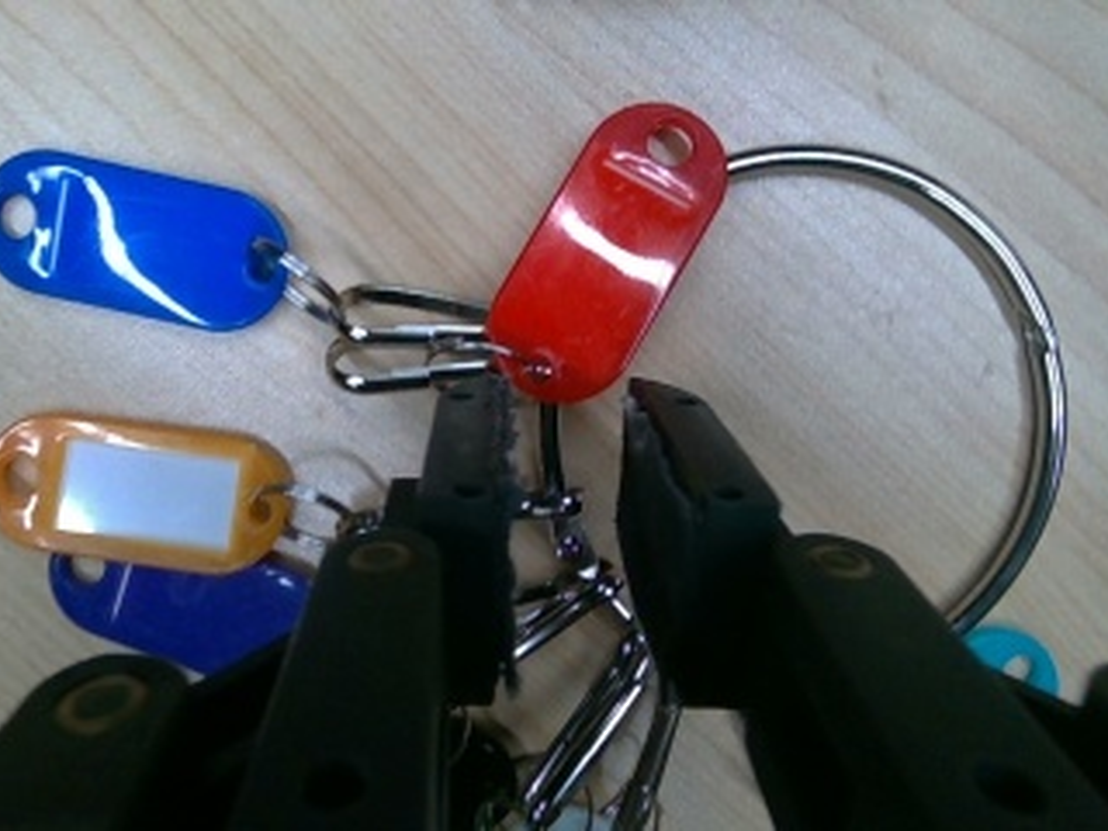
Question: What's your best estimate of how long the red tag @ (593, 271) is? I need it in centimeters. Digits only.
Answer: 4.6

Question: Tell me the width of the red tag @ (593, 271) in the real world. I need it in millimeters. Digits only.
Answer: 21

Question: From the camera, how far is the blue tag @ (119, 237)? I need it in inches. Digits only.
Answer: 4.4

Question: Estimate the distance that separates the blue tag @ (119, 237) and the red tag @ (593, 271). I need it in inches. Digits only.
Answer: 2.8

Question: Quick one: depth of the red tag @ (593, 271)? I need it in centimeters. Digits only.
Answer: 10.9

